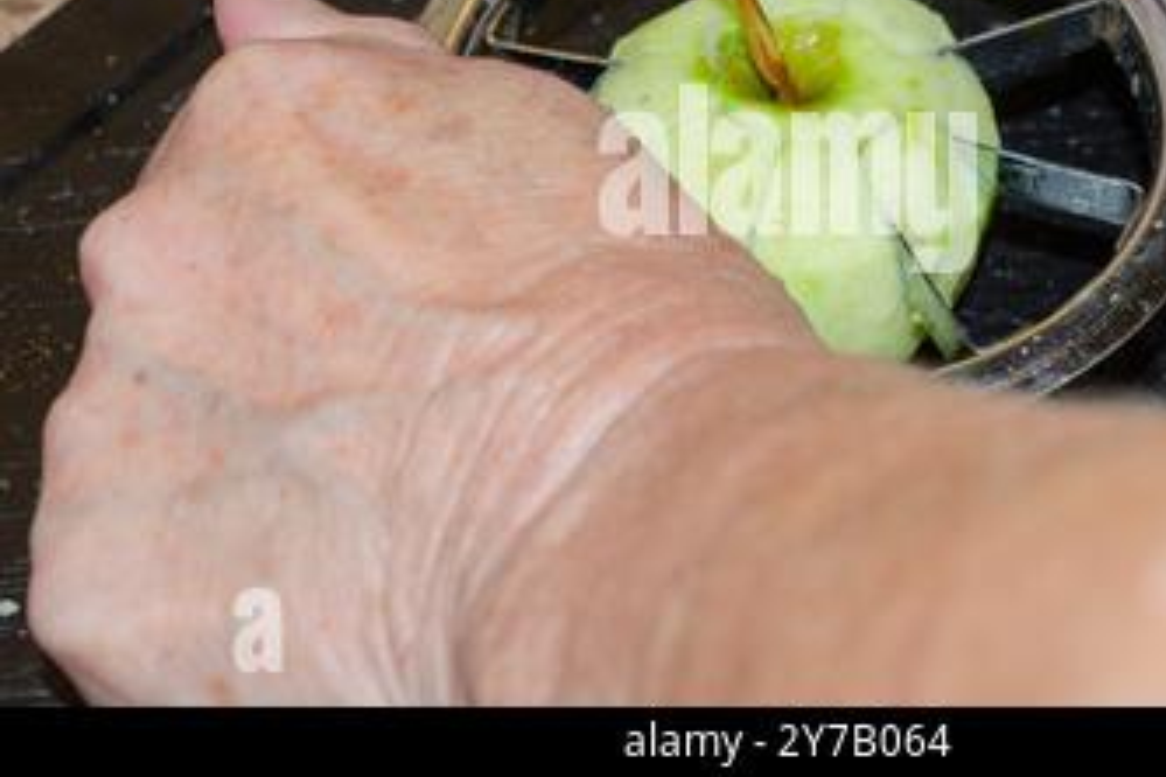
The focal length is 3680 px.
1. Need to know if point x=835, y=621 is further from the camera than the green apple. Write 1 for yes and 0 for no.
0
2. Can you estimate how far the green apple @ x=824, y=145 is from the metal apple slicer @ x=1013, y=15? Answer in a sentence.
distance from the metal apple slicer @ x=1013, y=15 to the green apple @ x=824, y=145 is roughly 7.2cm
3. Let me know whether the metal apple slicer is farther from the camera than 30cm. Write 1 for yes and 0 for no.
1
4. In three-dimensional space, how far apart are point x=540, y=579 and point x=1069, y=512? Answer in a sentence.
Measured in 3D, the distance from point x=540, y=579 to point x=1069, y=512 is 6.9cm.
